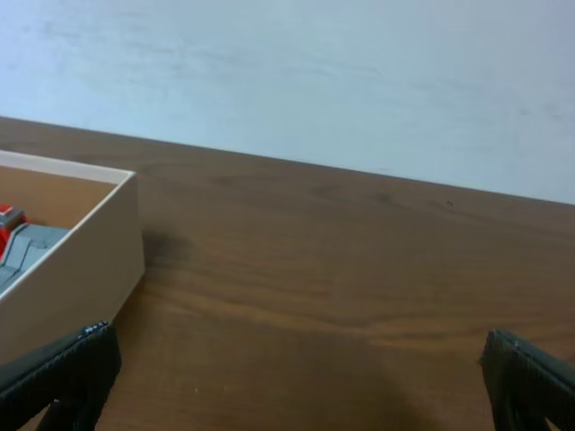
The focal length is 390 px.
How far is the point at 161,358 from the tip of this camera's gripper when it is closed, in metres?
0.224

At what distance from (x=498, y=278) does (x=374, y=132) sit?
27.3 centimetres

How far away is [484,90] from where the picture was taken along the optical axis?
0.533m

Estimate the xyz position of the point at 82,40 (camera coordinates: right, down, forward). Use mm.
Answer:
(-294, -251, 558)

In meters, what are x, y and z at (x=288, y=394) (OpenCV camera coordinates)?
(0.001, 0.126, 0.272)

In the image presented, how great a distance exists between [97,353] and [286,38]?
1.695 feet

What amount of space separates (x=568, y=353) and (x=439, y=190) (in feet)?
0.992

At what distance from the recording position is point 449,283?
399mm

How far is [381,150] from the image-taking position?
593mm

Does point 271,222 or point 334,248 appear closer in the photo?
point 334,248

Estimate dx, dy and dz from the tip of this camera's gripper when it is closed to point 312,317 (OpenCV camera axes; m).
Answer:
(0.019, 0.054, 0.242)

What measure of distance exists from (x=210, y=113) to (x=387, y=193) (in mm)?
291

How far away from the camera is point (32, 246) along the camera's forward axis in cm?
25.9

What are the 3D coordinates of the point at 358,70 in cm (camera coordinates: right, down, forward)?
(10.0, -20.3, 53.8)

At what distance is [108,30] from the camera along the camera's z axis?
0.548 metres

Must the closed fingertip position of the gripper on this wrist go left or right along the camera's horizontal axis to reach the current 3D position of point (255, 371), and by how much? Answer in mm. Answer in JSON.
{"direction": "left", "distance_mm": 25}

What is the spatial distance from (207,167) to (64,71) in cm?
26.4

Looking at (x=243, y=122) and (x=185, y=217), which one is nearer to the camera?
(x=185, y=217)

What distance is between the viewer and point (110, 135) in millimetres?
620

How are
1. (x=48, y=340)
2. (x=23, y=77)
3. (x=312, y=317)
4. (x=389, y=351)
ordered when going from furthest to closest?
1. (x=23, y=77)
2. (x=312, y=317)
3. (x=389, y=351)
4. (x=48, y=340)

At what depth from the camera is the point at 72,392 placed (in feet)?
0.265

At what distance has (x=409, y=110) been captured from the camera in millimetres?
558

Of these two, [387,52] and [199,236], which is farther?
[387,52]

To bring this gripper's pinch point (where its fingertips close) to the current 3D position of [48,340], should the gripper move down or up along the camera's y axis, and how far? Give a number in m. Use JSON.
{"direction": "down", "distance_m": 0.037}

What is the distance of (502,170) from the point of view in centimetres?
58.9

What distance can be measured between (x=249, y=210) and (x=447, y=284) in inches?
9.41

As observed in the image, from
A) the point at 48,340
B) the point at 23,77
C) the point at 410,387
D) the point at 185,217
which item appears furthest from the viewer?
the point at 23,77
